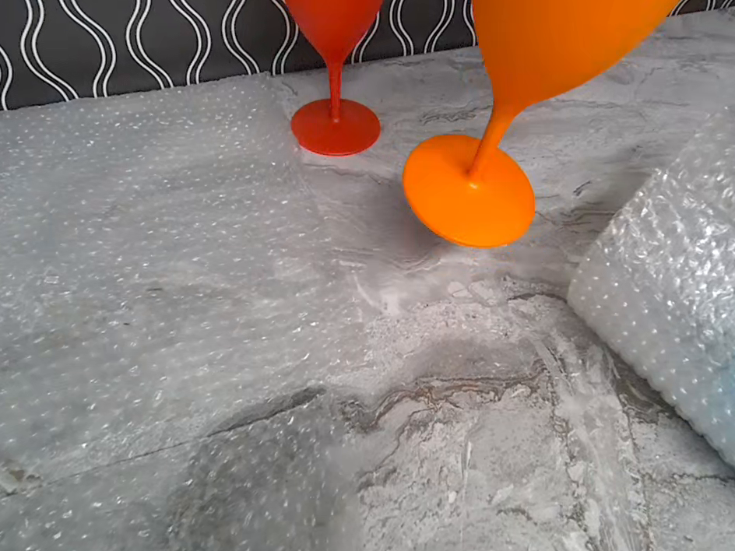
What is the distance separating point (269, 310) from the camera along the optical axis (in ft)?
1.078

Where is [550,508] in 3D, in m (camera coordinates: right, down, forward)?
(0.093, 0.111, 0.254)

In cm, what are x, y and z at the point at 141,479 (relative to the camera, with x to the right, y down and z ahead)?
(-11.3, 9.7, 25.8)

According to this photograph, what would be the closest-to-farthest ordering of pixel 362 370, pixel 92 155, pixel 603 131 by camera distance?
pixel 362 370, pixel 92 155, pixel 603 131

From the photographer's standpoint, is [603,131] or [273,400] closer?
[273,400]

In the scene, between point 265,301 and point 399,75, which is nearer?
point 265,301

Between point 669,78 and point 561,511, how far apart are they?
454 mm

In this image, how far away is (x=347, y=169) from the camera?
0.421 m

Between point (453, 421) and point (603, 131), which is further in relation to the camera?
point (603, 131)

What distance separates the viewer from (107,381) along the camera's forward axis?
11.52 inches

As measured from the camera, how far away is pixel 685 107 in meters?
0.499

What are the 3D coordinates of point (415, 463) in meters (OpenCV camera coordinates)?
(0.026, 0.093, 0.269)

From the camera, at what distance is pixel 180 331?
0.316 meters

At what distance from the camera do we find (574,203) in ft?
1.329

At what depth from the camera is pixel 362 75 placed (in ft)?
1.682

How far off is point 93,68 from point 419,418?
1.307 feet

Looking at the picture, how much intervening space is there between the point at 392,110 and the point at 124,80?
23.7cm

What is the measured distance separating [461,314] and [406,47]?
310 mm

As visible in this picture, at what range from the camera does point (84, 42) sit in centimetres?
45.5

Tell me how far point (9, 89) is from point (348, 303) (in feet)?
1.155

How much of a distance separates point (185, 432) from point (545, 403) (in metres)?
0.200

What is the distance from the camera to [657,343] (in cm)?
25.8

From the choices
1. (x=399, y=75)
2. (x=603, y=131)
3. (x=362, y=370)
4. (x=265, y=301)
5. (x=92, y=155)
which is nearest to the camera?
(x=362, y=370)
